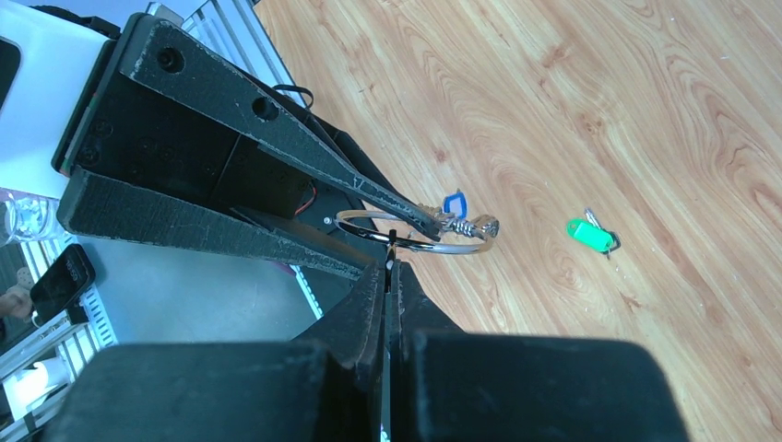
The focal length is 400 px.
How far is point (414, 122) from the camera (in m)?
0.496
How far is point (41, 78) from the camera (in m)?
0.120
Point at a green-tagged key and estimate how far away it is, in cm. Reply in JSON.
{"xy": [590, 235], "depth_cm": 42.5}
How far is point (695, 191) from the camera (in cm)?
40.2
